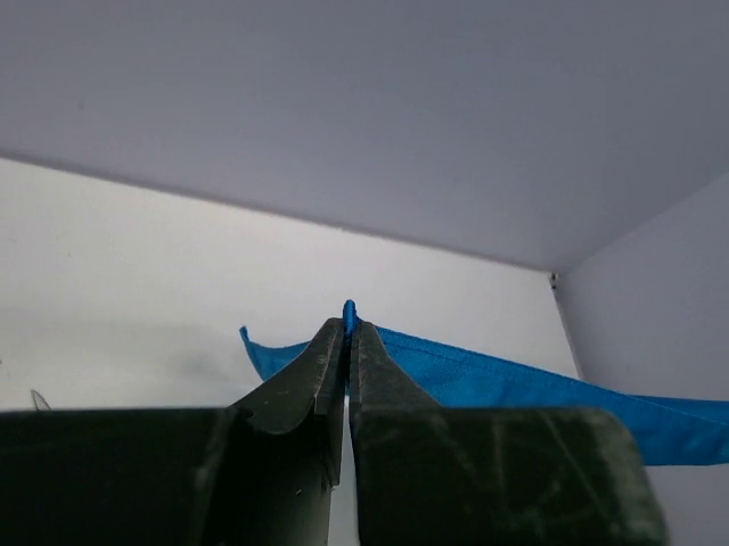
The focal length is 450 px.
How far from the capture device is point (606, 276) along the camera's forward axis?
93.5 cm

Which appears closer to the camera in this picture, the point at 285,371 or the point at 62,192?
the point at 285,371

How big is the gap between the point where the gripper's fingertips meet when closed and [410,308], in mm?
646

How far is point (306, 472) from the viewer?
6.3 centimetres

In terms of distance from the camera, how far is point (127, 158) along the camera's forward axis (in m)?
0.664

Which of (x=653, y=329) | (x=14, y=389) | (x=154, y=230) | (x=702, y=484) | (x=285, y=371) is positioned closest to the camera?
(x=285, y=371)

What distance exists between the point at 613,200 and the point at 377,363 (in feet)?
2.855

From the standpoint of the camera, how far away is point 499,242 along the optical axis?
3.025 ft

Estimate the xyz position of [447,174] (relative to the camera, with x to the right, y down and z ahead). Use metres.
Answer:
(0.131, -0.173, 0.735)

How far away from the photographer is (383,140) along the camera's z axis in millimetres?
665

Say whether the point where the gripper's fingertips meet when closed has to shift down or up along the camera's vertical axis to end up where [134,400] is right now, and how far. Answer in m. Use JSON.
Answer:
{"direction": "down", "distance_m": 0.132}

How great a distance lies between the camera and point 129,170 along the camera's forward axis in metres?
0.682

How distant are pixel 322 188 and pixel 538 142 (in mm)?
349

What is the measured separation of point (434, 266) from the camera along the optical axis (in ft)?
2.841

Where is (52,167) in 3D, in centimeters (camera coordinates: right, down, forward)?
(-45.9, -16.3, 64.3)

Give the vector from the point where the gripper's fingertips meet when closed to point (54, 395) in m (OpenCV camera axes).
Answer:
(-0.353, 0.116, 0.355)

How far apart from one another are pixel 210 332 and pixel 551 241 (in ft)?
2.293

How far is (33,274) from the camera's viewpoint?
55.4 cm

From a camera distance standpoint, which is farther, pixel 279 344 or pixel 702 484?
pixel 702 484

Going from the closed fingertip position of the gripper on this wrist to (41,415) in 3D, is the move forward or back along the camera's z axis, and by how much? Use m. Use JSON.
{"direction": "back", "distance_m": 0.116}

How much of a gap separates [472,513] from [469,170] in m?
0.746

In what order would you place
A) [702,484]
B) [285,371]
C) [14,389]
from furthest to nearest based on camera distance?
[702,484], [14,389], [285,371]

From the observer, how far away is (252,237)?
2.356 feet

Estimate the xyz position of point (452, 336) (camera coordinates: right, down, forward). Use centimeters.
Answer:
(15.3, 10.2, 80.3)

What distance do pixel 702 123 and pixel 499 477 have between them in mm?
844

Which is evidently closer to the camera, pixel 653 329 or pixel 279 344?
pixel 279 344

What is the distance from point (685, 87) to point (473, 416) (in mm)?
769
